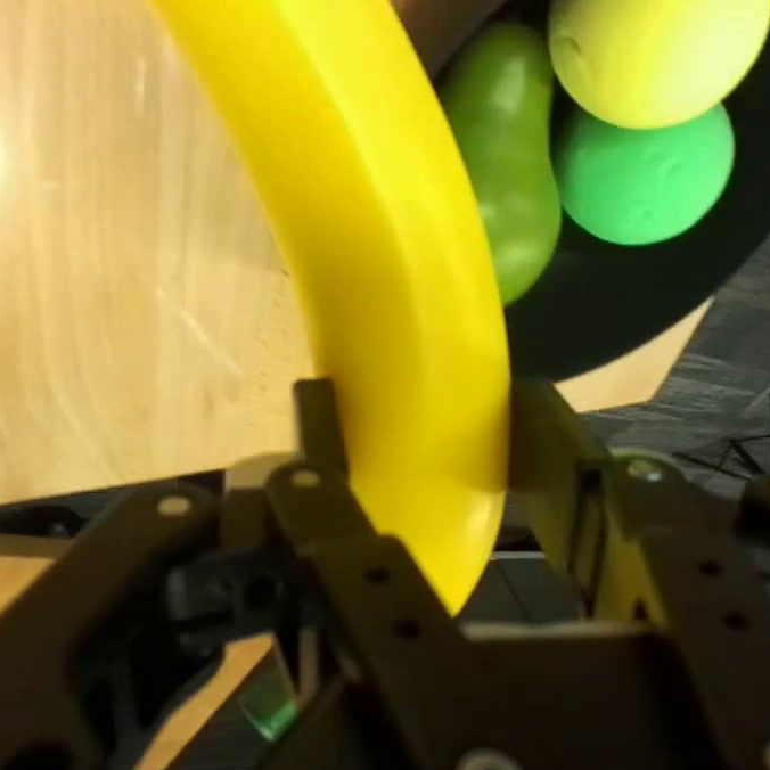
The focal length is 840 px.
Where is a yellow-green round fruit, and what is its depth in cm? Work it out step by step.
Location: (654, 58)
Opposite edges: (554, 64), (752, 64)
Span in pixels = 752 - 554 = 198 px
Real span: about 5.4 cm
Distance = focal length * real span / span in pixels = 840 * 5.4 / 198 = 22.9 cm
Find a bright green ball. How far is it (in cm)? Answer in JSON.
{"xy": [644, 178], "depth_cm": 27.3}
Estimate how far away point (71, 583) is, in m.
0.101
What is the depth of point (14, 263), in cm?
28.4
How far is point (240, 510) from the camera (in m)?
0.123
